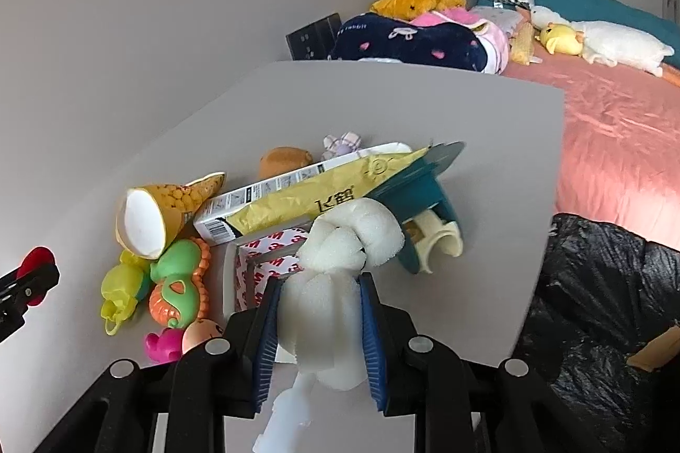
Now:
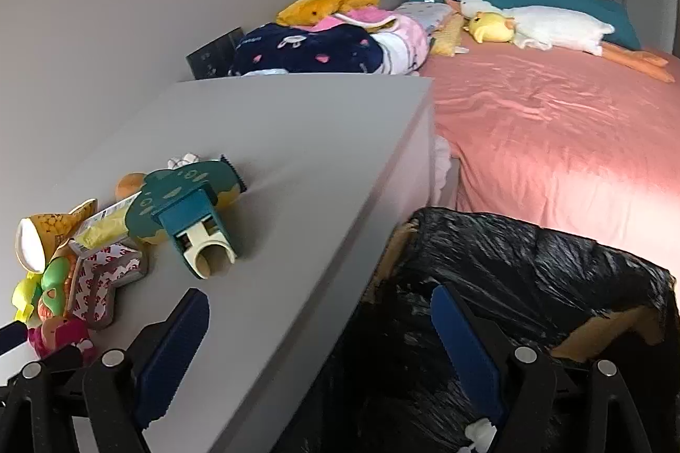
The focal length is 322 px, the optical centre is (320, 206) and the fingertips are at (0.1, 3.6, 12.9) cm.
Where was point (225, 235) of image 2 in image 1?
[457, 226]
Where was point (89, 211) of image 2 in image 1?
[220, 187]
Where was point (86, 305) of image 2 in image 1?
[245, 304]
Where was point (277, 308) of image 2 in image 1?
[510, 306]
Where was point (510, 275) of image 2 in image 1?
[619, 283]
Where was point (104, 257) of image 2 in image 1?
[269, 244]
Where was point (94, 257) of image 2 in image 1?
[255, 243]
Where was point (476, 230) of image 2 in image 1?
[601, 238]
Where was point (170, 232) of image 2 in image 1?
[398, 217]
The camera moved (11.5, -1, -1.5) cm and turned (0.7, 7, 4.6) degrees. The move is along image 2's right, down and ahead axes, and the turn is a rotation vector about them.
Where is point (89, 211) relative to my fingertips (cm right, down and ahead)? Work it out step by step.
In image 1: (220, 187)
Lens distortion: too large to triangulate
Depth by eye ≈ 25.8 cm
Right of the camera ≈ -22.9 cm
Down from the camera ≈ 0.6 cm
From the fingertips = (right, down, depth) - fingertips = (-22.9, 0.6, 25.8) - (0.1, 3.6, 12.9) = (-23.0, -3.0, 12.9) cm
Between the fingers? no
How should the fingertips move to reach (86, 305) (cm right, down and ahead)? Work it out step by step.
In image 1: (245, 304)
Lens distortion: too large to triangulate
Depth by eye ≈ 18.1 cm
Right of the camera ≈ -17.2 cm
Down from the camera ≈ 7.3 cm
From the fingertips = (right, down, depth) - fingertips = (-17.2, 7.3, 18.1) - (0.1, 3.6, 12.9) = (-17.3, 3.7, 5.2) cm
Between the fingers? no
